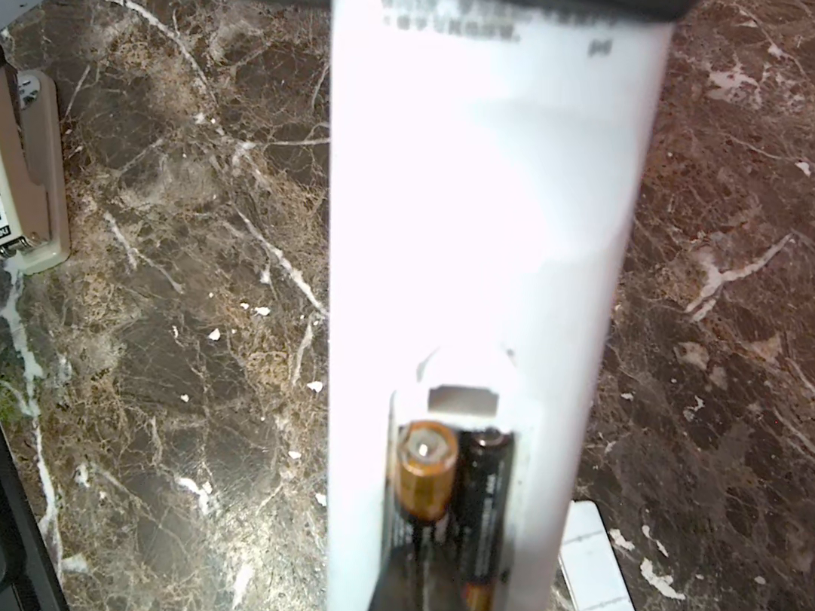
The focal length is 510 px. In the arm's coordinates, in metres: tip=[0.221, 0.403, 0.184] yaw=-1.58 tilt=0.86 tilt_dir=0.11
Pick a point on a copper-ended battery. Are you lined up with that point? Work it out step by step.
Copper-ended battery: pixel (426, 465)
Going straight down, the gripper lands at: (455, 526)
Offset right in the image ≈ 0.006 m (measured in the arm's xy plane; from this camera angle, the point appears left of the landing spot)
Offset up in the image ≈ 0.017 m
Image right, in the arm's axes = (cos(yaw), sin(yaw)) = (cos(-1.58), sin(-1.58)) = (-0.009, -1.000)
Image up, in the arm's axes = (-sin(yaw), cos(yaw)) = (1.000, -0.009)
Move = offset right × image right + offset up × image up = 0.006 × (-0.009, -1.000) + 0.017 × (1.000, -0.009) = (0.017, -0.006) m
New position = tip + move = (0.221, 0.403) + (0.017, -0.006) = (0.238, 0.397) m
Length of the move = √(0.017² + (-0.006)²) = 0.018 m
Lined up (within 0.02 m)? 0.018 < 0.02, so yes
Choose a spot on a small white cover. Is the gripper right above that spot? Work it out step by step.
Small white cover: pixel (603, 585)
Going straight down, the gripper lands at: (455, 526)
Offset right in the image ≈ 0.068 m
Offset up in the image ≈ -0.023 m
Image right, in the arm's axes = (cos(yaw), sin(yaw)) = (cos(-1.58), sin(-1.58)) = (-0.009, -1.000)
Image up, in the arm's axes = (-sin(yaw), cos(yaw)) = (1.000, -0.009)
Move = offset right × image right + offset up × image up = 0.068 × (-0.009, -1.000) + (-0.023) × (1.000, -0.009) = (-0.024, -0.068) m
New position = tip + move = (0.221, 0.403) + (-0.024, -0.068) = (0.197, 0.335) m
Length of the move = √((-0.024)² + (-0.068)²) = 0.072 m
Lined up (within 0.02 m)? 0.072 ≥ 0.02, so no
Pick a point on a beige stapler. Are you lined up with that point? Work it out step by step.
Beige stapler: pixel (11, 160)
Going straight down, the gripper lands at: (455, 526)
Offset right in the image ≈ -0.264 m
Offset up in the image ≈ 0.198 m
Image right, in the arm's axes = (cos(yaw), sin(yaw)) = (cos(-1.58), sin(-1.58)) = (-0.009, -1.000)
Image up, in the arm's axes = (-sin(yaw), cos(yaw)) = (1.000, -0.009)
Move = offset right × image right + offset up × image up = -0.264 × (-0.009, -1.000) + 0.198 × (1.000, -0.009) = (0.200, 0.262) m
New position = tip + move = (0.221, 0.403) + (0.200, 0.262) = (0.421, 0.665) m
Length of the move = √(0.200² + 0.262²) = 0.330 m
Lined up (within 0.02 m)? 0.330 ≥ 0.02, so no
